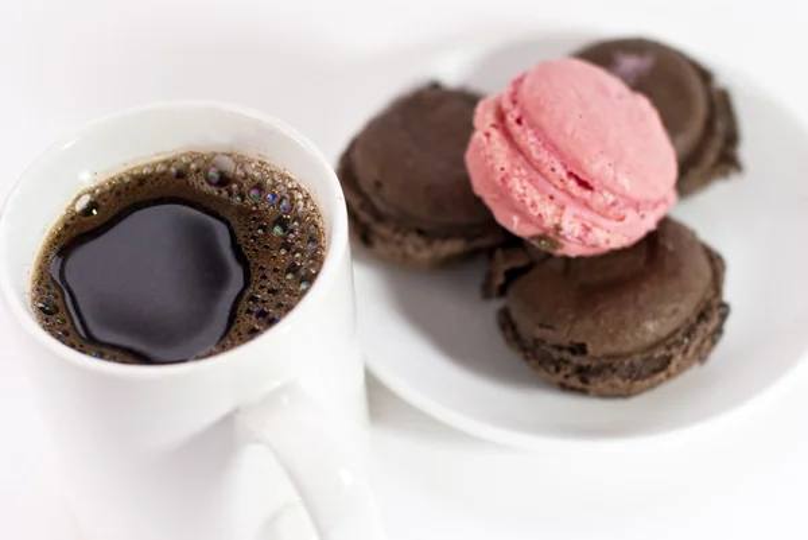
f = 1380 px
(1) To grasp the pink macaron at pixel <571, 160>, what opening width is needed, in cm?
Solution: About 4.9 cm
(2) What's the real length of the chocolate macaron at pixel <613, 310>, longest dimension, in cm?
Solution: About 5.2 cm
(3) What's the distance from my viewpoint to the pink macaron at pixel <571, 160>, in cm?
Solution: About 31.0 cm
